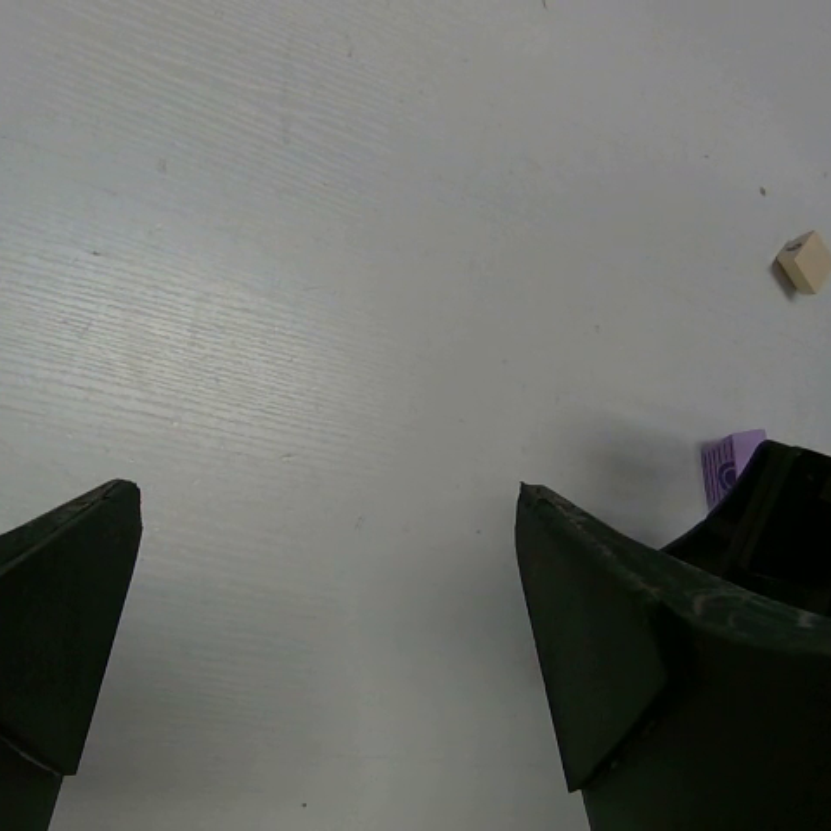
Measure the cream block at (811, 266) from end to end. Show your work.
Actual size ≈ 3.5 cm
Opposite edges: (793, 241), (823, 283)
Apparent size = sqrt((823 - 793)^2 + (283 - 241)^2) = 52 px
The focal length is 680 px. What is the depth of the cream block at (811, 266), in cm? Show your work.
Distance = focal length * actual size / apparent size = 680 * 3.5 / 52 = 45.8 cm
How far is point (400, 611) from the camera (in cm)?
33.8
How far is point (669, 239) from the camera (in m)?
0.428
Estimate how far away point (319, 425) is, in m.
0.329
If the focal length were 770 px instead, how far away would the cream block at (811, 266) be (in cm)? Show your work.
Distance = focal length * actual size / apparent size = 770 * 3.5 / 52 = 51.8 cm
